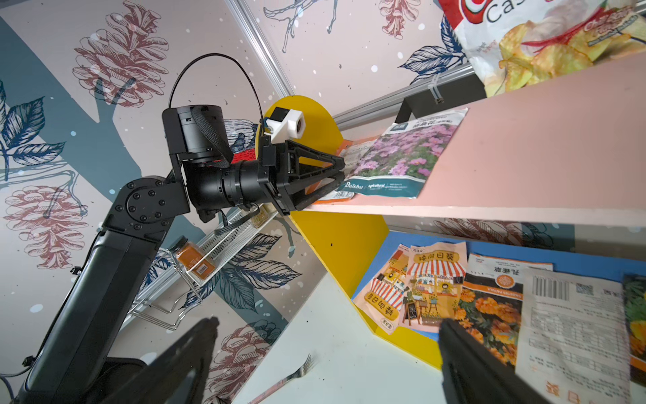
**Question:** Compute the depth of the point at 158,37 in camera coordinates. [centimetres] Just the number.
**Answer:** 56.8

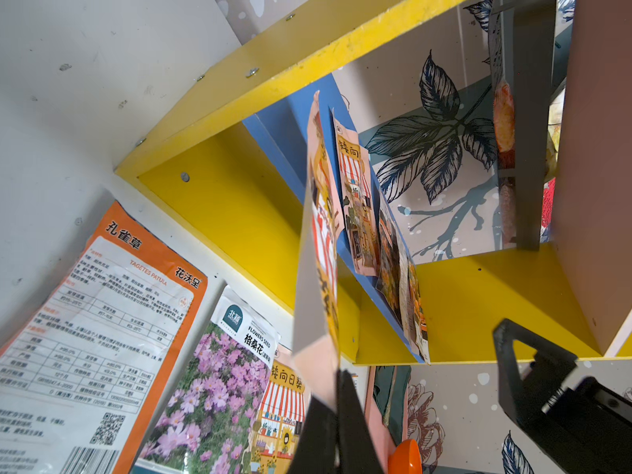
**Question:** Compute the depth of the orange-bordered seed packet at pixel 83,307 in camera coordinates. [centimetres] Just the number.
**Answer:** 19.5

